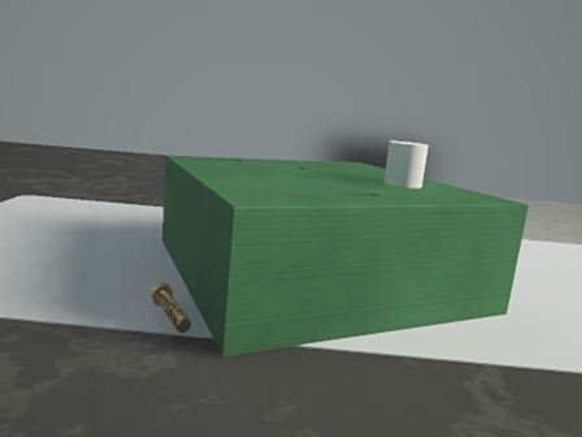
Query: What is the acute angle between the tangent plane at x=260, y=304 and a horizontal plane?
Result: 90 deg
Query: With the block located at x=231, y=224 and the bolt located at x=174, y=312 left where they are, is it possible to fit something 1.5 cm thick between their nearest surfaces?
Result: no
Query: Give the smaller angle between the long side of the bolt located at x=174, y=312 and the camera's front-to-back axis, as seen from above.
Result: 35 deg
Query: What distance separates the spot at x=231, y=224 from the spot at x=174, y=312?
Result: 6.5 cm
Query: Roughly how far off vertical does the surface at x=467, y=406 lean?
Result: 90 deg
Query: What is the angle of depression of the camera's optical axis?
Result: 14 deg
